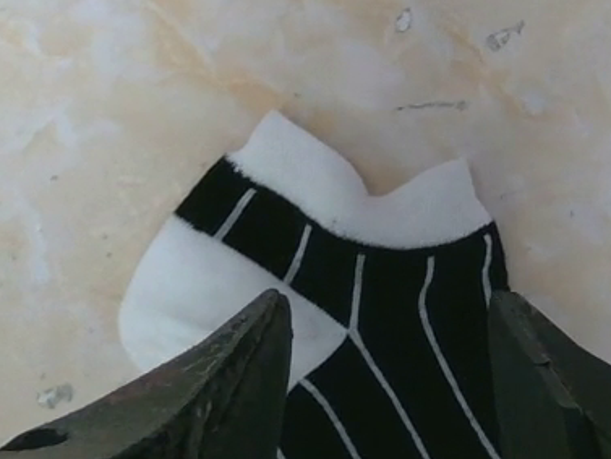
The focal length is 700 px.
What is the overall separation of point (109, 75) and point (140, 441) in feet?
0.397

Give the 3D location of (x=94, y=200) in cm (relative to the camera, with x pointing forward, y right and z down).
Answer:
(18.1, -5.1, -0.7)

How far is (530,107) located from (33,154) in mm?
123

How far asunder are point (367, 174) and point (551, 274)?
5.5 cm

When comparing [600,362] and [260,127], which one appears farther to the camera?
[260,127]

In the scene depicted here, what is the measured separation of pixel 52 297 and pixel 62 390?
2.4cm

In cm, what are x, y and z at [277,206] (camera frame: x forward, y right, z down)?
(17.4, -0.6, -0.6)

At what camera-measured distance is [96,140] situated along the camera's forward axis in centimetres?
17.9

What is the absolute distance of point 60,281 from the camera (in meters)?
0.185

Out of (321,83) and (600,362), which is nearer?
(600,362)

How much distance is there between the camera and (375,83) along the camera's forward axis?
17.2cm

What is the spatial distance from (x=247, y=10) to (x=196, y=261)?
6.2 centimetres

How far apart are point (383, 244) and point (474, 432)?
5.5 cm

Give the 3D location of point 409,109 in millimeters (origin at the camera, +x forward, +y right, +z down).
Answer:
(173, 26, -30)

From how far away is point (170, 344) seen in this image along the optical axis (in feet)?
0.598

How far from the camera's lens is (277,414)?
0.131m

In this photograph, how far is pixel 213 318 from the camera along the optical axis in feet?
0.586

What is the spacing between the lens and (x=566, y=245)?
0.175 m

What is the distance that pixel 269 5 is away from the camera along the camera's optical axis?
0.562 ft

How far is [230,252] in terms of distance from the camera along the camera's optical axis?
0.577 ft
